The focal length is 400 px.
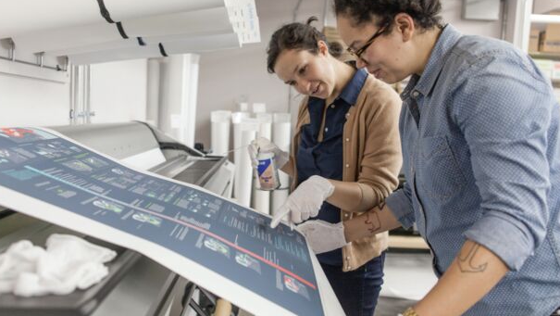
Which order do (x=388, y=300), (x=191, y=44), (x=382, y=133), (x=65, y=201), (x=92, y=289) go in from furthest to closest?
1. (x=388, y=300)
2. (x=191, y=44)
3. (x=382, y=133)
4. (x=65, y=201)
5. (x=92, y=289)

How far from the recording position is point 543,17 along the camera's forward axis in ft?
11.0

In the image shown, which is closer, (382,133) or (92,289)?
(92,289)

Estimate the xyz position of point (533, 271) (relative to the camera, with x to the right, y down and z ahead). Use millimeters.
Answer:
(461, 207, 719)

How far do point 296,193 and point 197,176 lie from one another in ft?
1.54

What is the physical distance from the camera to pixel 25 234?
59 cm

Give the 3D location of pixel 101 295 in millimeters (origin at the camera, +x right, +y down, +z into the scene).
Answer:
(-198, 152, 441)

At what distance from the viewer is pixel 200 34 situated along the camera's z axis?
1247 millimetres

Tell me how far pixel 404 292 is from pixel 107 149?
234 cm

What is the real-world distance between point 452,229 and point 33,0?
100 cm

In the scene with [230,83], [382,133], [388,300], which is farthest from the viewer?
[230,83]

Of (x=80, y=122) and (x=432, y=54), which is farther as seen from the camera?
(x=80, y=122)

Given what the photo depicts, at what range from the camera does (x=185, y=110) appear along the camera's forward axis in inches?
112

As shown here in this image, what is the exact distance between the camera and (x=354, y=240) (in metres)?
1.18

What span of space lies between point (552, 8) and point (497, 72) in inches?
133

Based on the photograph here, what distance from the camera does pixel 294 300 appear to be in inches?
21.8

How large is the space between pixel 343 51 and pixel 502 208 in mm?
1052

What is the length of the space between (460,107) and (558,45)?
351 cm

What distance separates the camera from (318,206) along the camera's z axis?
1074 mm

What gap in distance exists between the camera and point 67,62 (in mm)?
1542

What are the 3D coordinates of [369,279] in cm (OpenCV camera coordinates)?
(30, 40, 131)

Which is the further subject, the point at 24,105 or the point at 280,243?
the point at 24,105

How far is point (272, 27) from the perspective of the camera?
361 centimetres
